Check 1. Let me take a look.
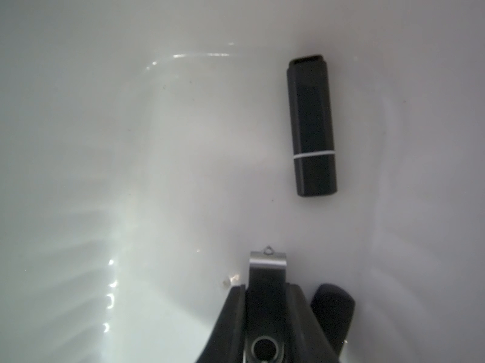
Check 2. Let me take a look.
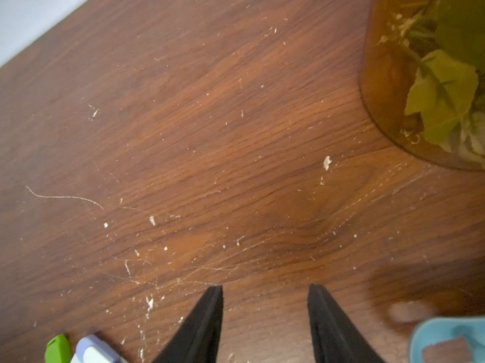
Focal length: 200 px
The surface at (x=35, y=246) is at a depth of 25.3 cm.
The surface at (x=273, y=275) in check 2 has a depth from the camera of 15.3 cm.
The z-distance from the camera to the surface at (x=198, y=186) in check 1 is 11.1 cm.
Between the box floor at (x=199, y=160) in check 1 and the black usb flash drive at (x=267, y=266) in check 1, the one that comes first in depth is the black usb flash drive.
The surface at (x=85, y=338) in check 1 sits 11.3 cm from the camera.
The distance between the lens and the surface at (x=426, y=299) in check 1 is 8.9 cm.
